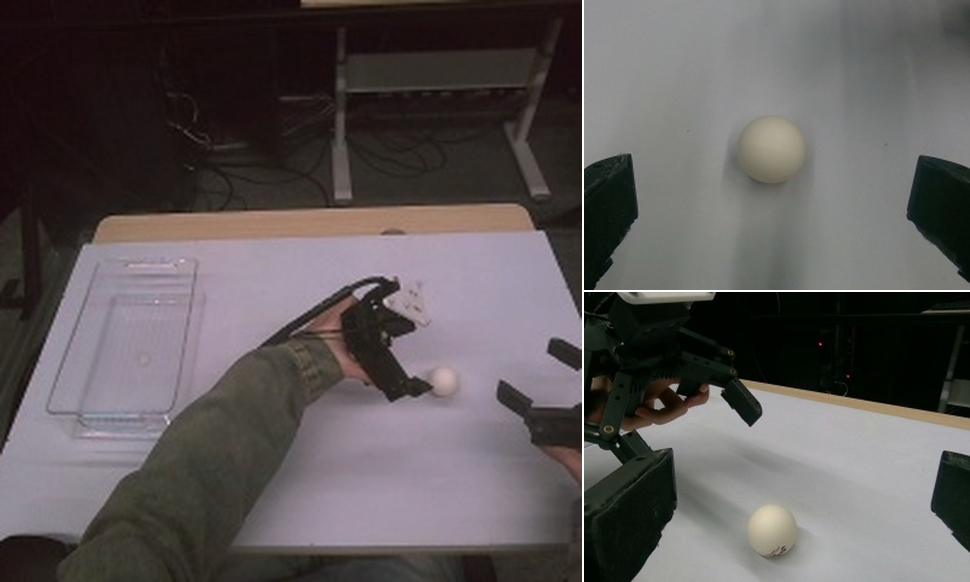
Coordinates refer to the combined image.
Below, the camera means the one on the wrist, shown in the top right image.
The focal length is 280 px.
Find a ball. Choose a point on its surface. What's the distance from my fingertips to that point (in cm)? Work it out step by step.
Where the fingertips would meet: at (771, 163), depth ≈ 11.4 cm
Ball: at (771, 149), depth ≈ 15.2 cm
Ahead = object depth - fingertip depth = 15.2 - 11.4 = 3.8 cm
Right of the fingertips ≈ 0.3 cm
Down from the fingertips ≈ -0.5 cm
Distance = √(ahead² + right² + down²) = √(3.8² + 0.3² + (-0.5)²) = 3.8 cm
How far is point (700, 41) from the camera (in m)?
0.239
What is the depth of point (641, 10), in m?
0.258
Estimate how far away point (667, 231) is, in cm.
17.2
